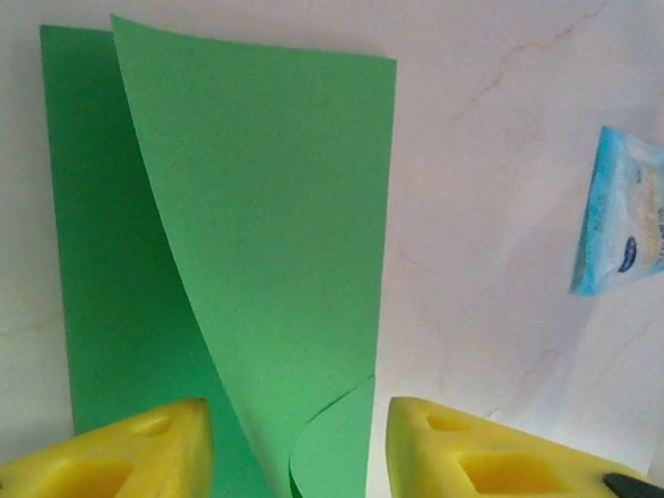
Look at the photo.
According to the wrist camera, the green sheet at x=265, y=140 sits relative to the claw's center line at 1.5 inches up.
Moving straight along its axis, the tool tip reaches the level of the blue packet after 8.3 inches.
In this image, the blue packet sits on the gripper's right.
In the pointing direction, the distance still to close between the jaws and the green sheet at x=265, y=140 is 2.0 inches.
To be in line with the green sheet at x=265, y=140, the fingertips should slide 0.3 inches left.
